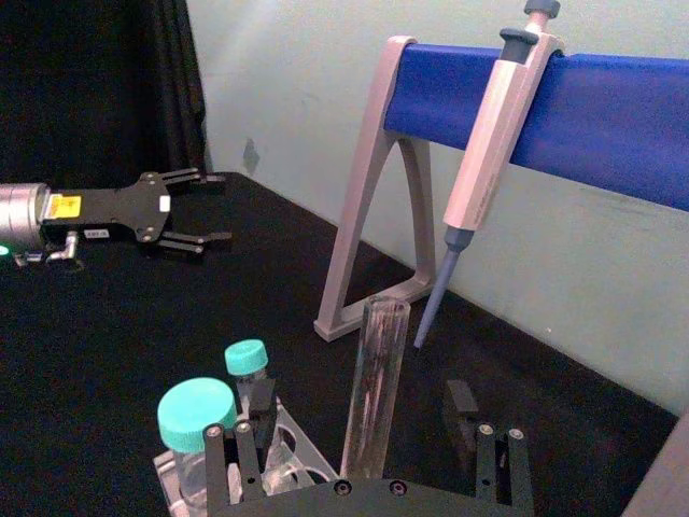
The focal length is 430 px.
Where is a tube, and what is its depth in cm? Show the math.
Location: (378, 355)
Endpoints: (354, 386), (396, 392)
Size in pixels = √((396 − 354)² + (392 − 386)²) = 42 px
True size ≈ 1.7 cm
Distance = focal length × true size ÷ size in pixels = 430 × 1.7 ÷ 42 = 17.4 cm
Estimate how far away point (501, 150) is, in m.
0.26
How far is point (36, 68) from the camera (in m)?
0.75
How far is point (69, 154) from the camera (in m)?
0.84
